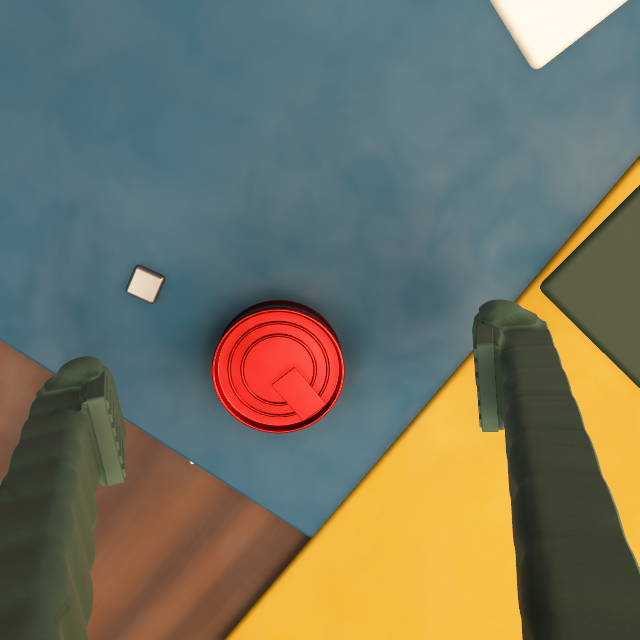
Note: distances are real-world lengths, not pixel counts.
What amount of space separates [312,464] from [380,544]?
0.06 meters

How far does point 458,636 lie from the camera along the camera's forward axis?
1.061 feet

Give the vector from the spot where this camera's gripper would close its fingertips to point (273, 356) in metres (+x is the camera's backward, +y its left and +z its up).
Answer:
(-0.034, 0.012, 0.005)

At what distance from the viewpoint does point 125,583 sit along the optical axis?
1.036ft

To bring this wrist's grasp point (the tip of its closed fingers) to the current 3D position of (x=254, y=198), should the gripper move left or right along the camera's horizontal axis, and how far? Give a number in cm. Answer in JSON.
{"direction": "left", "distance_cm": 2.1}

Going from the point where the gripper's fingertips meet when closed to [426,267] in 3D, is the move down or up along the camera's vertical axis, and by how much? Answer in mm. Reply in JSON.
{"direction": "up", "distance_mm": 47}

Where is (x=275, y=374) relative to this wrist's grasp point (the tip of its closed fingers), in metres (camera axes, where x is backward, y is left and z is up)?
(-0.036, 0.012, -0.003)

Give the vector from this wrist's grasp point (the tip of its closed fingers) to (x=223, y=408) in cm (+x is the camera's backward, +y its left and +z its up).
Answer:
(-5.3, 3.9, -2.2)

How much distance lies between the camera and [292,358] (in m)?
0.27

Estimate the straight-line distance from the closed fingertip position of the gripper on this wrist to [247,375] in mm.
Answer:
44

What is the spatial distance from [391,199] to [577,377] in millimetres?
129

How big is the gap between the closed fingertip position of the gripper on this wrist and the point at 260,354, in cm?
3.8

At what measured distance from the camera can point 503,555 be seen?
12.23 inches

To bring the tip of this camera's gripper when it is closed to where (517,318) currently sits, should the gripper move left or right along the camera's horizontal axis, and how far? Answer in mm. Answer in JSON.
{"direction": "right", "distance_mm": 81}

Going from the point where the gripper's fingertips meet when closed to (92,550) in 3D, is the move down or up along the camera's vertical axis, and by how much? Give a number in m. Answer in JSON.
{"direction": "down", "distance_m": 0.037}

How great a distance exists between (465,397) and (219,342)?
12.5 cm

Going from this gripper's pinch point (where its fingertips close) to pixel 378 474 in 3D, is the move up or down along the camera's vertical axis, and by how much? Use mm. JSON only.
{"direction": "down", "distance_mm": 57}

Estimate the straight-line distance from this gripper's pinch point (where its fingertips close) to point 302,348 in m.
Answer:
0.03

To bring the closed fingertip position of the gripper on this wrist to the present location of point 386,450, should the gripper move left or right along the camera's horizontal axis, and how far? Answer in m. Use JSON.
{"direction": "right", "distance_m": 0.044}

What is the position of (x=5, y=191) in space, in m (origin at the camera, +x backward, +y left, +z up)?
(-0.255, 0.140, 0.057)
